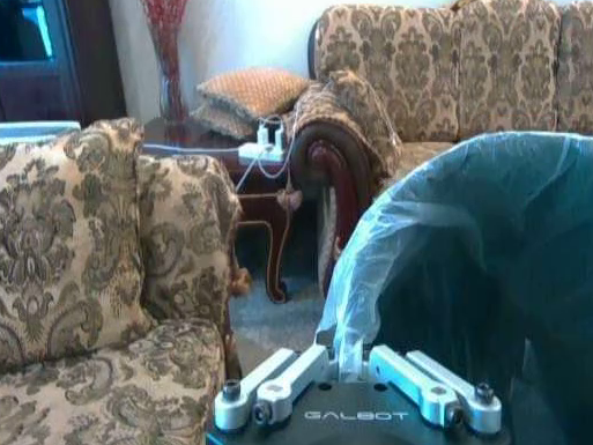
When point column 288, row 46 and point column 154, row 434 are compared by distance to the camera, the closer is point column 154, row 434.
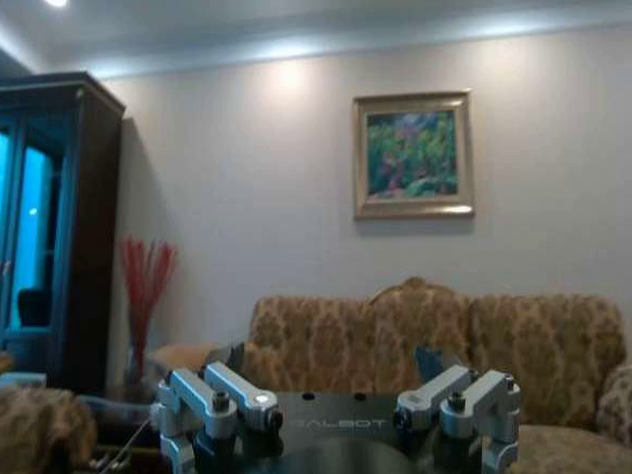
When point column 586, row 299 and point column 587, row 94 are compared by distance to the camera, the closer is point column 586, row 299.
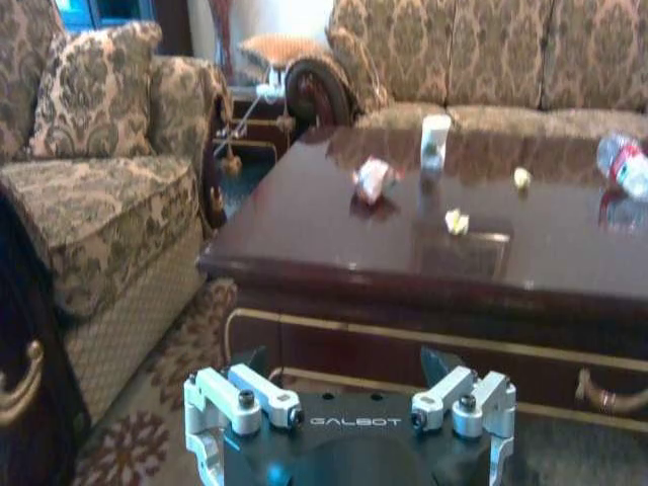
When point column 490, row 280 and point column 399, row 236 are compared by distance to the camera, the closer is point column 490, row 280.
